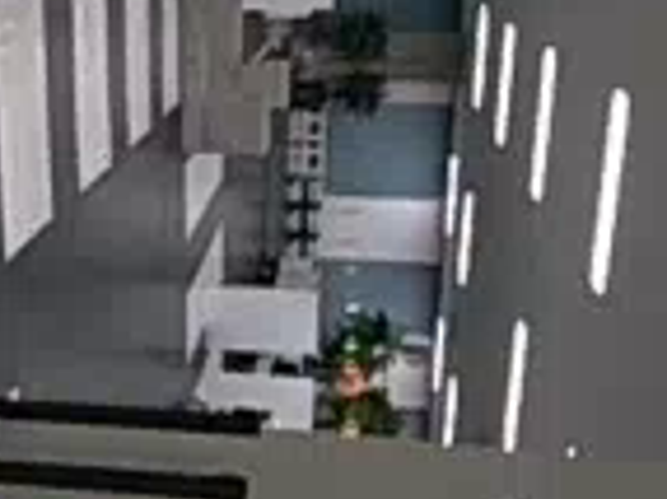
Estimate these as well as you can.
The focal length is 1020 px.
Depth reading at the point at (198, 347) in m?
7.69 m
What's the distance to the point at (310, 198) from the camera position in m?
14.44 m
For the point at (436, 179) and the point at (128, 44), how much farther from the camera is the first in m?
9.43 m
how far away is the point at (216, 422) from the camera in this shot
Report lengths in m.
2.84 m
how far is it the point at (34, 25) to the point at (436, 179)
Report lengths in m.
11.16 m
Compared with the point at (179, 86), is the point at (34, 25) closer to the camera? Yes or no?
Yes
